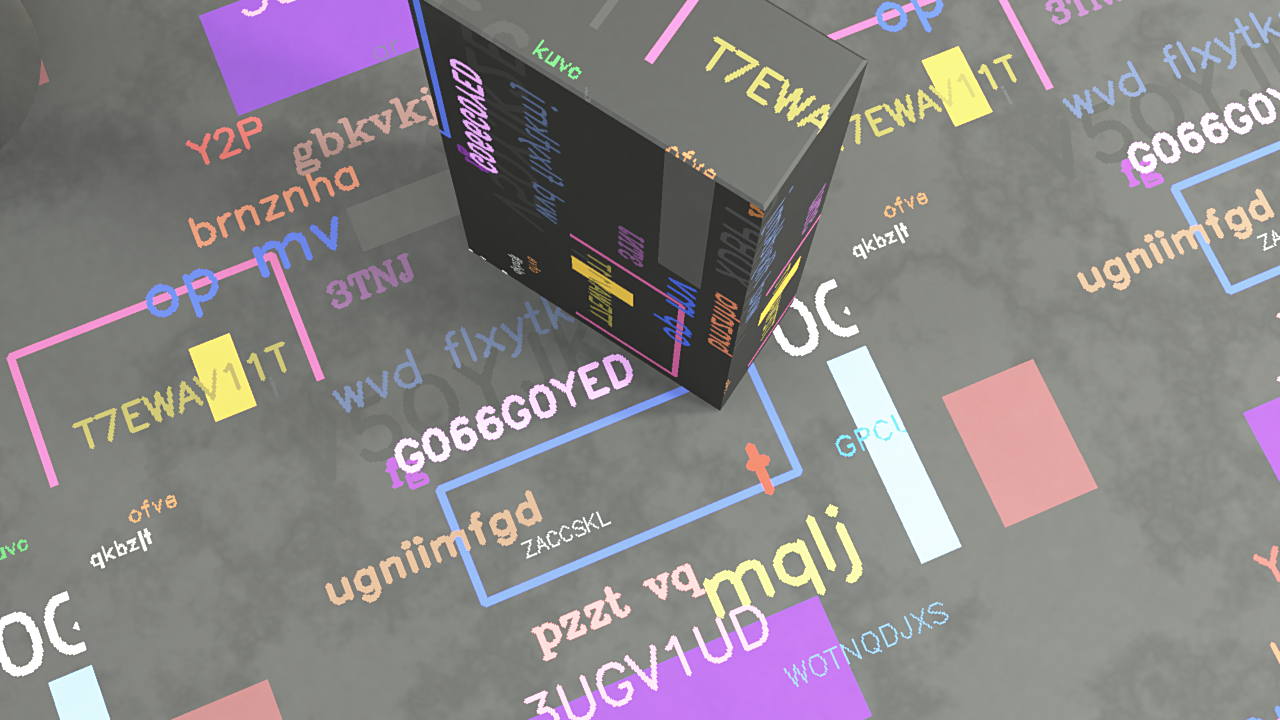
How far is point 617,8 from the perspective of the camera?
1.222ft

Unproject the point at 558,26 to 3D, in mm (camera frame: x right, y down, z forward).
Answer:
(-17, -70, 371)

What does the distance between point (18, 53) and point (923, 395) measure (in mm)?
289

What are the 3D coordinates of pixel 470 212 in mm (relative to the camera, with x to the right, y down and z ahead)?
(-48, -41, 496)

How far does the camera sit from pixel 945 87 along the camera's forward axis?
0.551 metres

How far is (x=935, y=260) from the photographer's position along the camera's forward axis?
1.757 feet

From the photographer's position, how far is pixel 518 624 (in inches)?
19.85

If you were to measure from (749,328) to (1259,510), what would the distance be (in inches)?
6.65

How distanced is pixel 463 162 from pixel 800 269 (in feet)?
0.330

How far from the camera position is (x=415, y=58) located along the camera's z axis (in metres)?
0.552

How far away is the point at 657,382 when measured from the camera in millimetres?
524

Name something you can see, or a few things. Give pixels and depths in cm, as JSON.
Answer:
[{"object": "box", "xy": [643, 162], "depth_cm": 37.9}]

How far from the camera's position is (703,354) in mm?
479

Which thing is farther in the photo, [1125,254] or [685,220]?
[1125,254]

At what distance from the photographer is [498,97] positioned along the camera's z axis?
0.398 meters

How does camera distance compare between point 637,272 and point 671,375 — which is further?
point 671,375

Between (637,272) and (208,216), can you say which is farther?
(208,216)

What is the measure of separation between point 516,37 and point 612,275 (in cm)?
10.8
